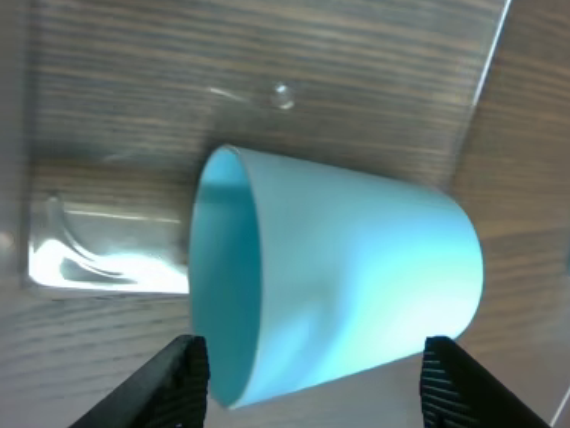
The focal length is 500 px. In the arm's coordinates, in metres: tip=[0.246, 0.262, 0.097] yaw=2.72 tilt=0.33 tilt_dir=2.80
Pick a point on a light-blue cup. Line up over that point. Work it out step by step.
Light-blue cup: pixel (340, 277)
Spot straight below the gripper: (223, 187)
Offset right in the picture ≈ 0.021 m
Offset up in the picture ≈ -0.006 m
Picture right, in the arm's axes = (cos(yaw), sin(yaw)) = (cos(2.72), sin(2.72)) = (-0.912, 0.409)
Picture up, in the arm's axes = (-sin(yaw), cos(yaw)) = (-0.409, -0.912)
Move = offset right * picture right + offset up * picture up = 0.021 * (-0.912, 0.409) + (-0.006) * (-0.409, -0.912) = (-0.017, 0.014) m
New position = tip + move = (0.246, 0.262) + (-0.017, 0.014) = (0.229, 0.276) m
Distance to move = sqrt((-0.017)^2 + 0.014^2) = 0.022 m
Lined up before moving (within 0.02 m)? 0.022 >= 0.02, so no
